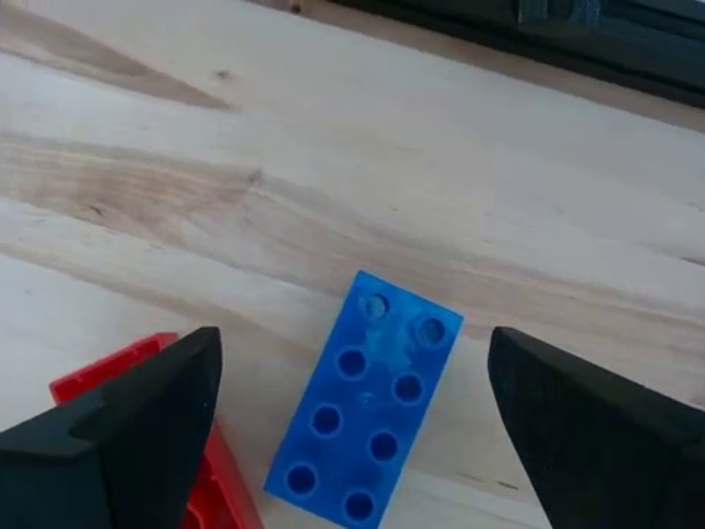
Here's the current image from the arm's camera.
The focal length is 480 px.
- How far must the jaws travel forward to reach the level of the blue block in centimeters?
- 1.3 cm.
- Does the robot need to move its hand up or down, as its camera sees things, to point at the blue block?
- Down.
